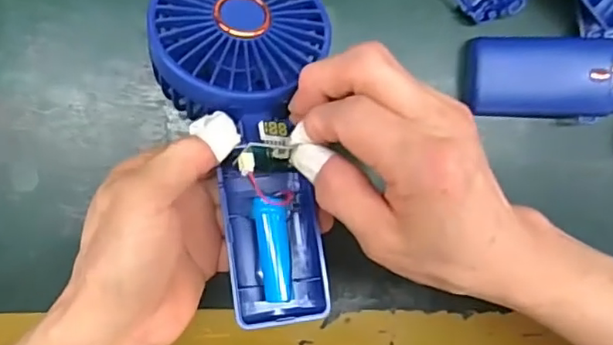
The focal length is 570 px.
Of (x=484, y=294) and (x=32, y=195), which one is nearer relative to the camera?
(x=484, y=294)

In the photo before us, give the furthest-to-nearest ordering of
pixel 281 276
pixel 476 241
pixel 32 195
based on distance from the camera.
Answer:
pixel 32 195 > pixel 281 276 > pixel 476 241

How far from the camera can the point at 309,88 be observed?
0.799ft

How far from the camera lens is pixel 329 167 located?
0.243m

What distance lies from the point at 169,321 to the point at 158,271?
2.9cm

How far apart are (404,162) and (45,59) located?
0.696ft

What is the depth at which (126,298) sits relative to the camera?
0.711 feet

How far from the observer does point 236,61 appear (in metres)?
0.263

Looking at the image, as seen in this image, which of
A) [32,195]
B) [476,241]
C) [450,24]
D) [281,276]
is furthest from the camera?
[450,24]

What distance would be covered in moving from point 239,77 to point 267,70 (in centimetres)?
1.4

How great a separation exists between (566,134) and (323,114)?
199 millimetres

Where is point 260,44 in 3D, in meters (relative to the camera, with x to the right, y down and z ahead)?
(-0.023, -0.059, 0.271)

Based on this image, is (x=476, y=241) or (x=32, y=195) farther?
(x=32, y=195)

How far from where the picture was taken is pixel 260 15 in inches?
10.89

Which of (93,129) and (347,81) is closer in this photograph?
(347,81)

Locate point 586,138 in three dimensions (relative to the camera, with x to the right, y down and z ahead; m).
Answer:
(0.167, -0.019, 0.370)

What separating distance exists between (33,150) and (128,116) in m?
0.057

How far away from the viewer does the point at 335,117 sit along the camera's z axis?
9.12 inches

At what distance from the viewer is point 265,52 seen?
10.64 inches

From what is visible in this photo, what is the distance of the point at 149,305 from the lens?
0.227 metres

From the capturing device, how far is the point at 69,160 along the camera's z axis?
314 mm

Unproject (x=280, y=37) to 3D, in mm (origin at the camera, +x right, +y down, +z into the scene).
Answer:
(-14, -63, 277)

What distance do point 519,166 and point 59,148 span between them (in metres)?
0.275
